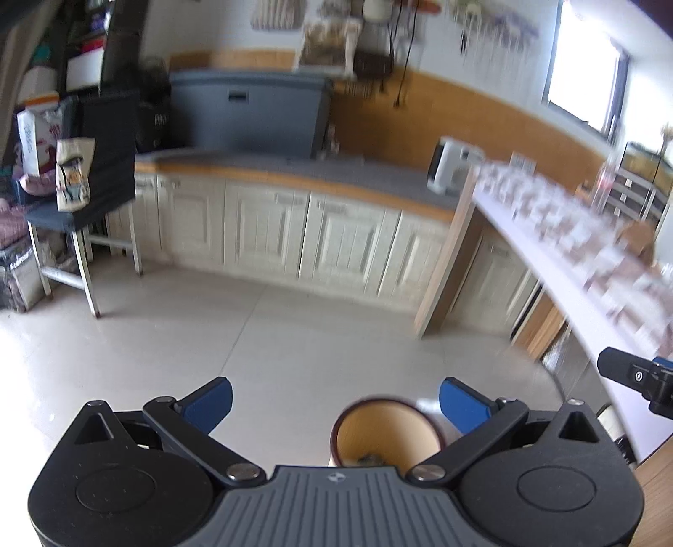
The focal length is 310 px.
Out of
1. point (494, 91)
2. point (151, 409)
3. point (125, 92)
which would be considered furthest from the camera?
point (494, 91)

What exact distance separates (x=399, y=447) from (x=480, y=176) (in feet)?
2.359

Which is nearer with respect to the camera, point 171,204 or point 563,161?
point 171,204

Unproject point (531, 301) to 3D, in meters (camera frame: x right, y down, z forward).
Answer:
(0.871, -0.028, 1.210)

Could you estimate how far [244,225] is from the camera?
1199 mm

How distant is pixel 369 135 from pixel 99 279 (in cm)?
150.7

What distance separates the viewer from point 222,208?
3.806 feet

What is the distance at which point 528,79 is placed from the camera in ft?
3.612

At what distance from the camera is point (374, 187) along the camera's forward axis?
1.066m

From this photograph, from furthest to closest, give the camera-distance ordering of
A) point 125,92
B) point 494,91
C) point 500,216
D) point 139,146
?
point 494,91 → point 139,146 → point 125,92 → point 500,216

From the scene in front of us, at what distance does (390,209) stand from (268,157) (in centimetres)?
54.9

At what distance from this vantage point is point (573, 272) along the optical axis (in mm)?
358

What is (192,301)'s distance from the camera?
3.859 feet

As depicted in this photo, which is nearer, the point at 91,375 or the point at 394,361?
the point at 91,375

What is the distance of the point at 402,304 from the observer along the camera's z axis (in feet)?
4.389

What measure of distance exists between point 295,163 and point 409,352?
86.5 centimetres

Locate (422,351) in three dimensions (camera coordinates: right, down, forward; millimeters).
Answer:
(335, 171, 1178)

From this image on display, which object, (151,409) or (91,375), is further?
(91,375)

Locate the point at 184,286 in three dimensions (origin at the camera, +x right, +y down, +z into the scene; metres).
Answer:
(-0.655, -0.091, 1.247)

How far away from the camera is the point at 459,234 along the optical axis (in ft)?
3.218

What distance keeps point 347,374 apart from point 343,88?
4.378 feet

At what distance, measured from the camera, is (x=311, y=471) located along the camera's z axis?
2.41 inches

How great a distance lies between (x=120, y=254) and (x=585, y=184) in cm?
266.9
